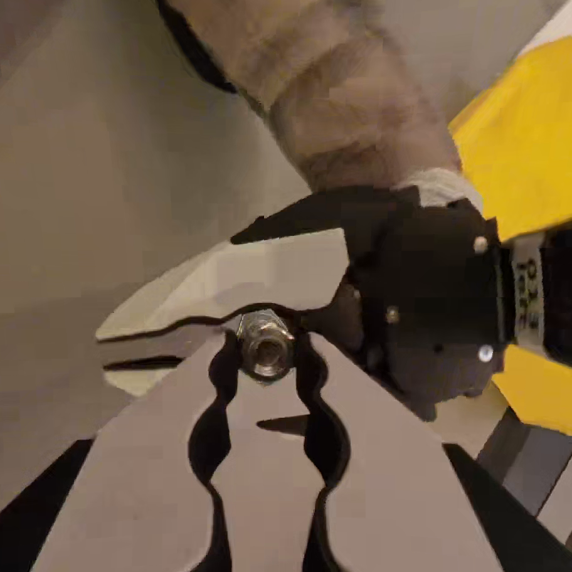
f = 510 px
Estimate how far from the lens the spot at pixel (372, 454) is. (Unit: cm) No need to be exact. Estimated at 9 centimeters.
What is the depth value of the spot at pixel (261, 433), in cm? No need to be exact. I'd say 38 centimeters.
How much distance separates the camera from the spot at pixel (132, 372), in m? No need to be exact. Around 0.17 meters.
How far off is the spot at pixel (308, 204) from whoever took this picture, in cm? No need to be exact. The spot at pixel (308, 204) sits about 18 centimeters away.
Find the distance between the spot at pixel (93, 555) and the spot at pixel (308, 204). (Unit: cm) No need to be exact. Looks like 14 centimeters.
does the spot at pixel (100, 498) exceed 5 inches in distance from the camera No
